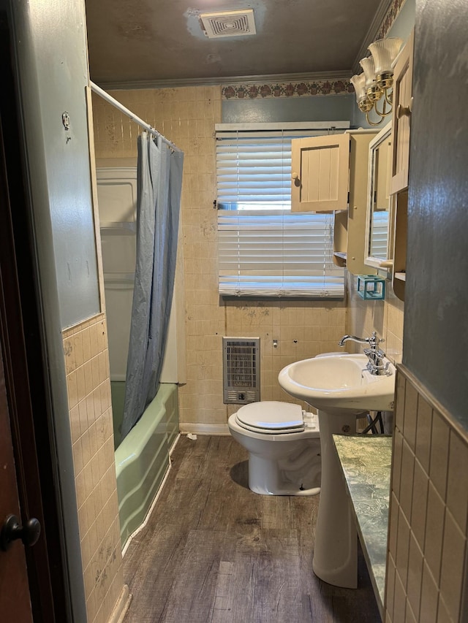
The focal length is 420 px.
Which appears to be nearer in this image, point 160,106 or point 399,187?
point 399,187

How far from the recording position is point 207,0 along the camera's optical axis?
6.24ft

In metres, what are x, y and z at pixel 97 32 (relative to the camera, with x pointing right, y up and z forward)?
(-0.70, 1.44, 2.17)

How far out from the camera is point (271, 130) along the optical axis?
9.12 ft

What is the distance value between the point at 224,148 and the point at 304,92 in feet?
2.07

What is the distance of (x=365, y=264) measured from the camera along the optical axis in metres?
1.87

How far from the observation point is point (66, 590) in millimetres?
1167

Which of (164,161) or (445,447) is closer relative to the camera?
(445,447)

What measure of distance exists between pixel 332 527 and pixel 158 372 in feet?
4.66

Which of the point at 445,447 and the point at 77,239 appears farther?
the point at 77,239

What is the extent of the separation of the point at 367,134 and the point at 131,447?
190cm

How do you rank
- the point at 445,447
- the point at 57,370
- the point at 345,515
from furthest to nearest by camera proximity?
the point at 345,515, the point at 57,370, the point at 445,447

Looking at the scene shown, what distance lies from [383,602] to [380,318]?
139 centimetres

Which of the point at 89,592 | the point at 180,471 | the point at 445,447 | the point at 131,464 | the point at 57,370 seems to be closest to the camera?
the point at 445,447

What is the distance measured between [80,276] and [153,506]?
1554 mm

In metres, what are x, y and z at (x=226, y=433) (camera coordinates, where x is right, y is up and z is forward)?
(-0.06, -0.91, 3.15)

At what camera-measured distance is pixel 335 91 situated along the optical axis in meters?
2.74

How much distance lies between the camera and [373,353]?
181cm

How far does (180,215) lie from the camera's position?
116 inches

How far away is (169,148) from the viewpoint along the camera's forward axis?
249cm

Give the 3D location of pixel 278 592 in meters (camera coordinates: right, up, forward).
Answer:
(0.19, -1.18, 1.78)

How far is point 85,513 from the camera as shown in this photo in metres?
1.35

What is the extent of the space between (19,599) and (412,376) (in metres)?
0.96
